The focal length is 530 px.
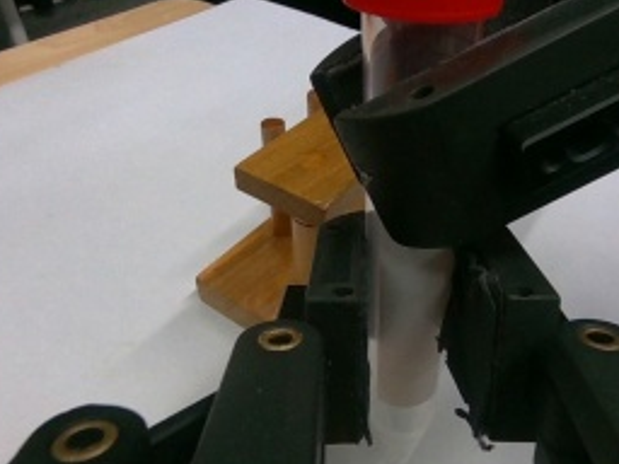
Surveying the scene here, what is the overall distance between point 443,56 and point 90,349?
0.654ft

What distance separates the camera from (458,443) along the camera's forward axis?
0.185 m

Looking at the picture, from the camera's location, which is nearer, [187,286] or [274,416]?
[274,416]

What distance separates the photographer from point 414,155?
2.65 inches

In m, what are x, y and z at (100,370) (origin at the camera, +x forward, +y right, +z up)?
(0.212, -0.081, -0.054)

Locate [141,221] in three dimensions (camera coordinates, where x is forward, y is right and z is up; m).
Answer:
(0.277, -0.085, 0.005)

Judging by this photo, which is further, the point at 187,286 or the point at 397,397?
the point at 187,286

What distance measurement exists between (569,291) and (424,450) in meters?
0.110

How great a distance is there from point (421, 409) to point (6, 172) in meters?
0.286

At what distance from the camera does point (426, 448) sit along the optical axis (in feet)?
0.603

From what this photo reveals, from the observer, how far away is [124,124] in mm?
347

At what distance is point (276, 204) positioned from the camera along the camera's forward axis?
163 millimetres

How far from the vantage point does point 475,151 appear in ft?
0.219

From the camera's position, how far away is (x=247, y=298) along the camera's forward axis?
0.219 m

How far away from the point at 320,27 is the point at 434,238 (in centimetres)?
42.7

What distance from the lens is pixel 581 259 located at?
0.252 meters

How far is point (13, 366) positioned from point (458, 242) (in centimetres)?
20.1

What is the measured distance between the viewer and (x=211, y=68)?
1.327 feet

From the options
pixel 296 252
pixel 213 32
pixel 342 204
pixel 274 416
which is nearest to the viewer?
pixel 274 416

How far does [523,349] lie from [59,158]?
1.008 feet

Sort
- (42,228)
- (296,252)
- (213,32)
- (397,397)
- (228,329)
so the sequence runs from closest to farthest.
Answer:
1. (397,397)
2. (296,252)
3. (228,329)
4. (42,228)
5. (213,32)

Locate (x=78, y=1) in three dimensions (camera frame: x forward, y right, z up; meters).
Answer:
(2.183, -0.906, 0.915)

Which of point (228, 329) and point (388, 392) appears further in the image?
point (228, 329)
